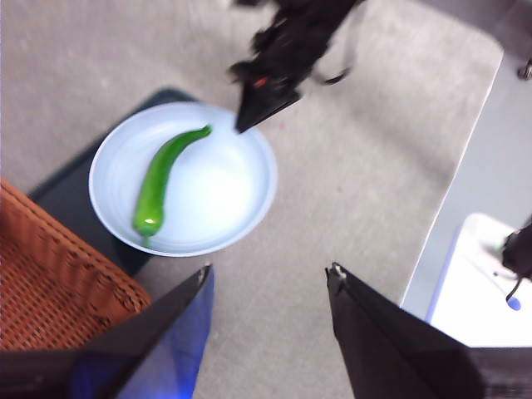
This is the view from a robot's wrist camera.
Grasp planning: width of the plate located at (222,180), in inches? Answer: Looks like 9 inches.
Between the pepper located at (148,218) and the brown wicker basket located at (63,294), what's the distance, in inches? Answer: Around 4 inches, point to point.
